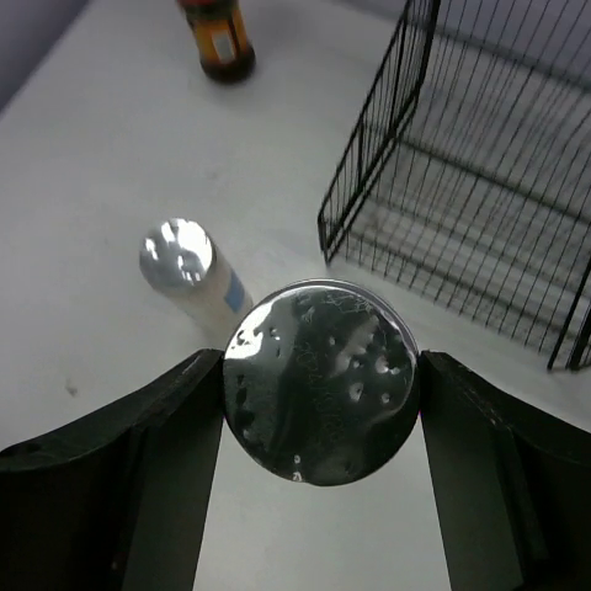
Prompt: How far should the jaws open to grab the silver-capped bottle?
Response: A grasp on the silver-capped bottle requires a jaw opening of about 53 millimetres.

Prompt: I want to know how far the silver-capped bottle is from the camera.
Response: The camera is separated from the silver-capped bottle by 132 millimetres.

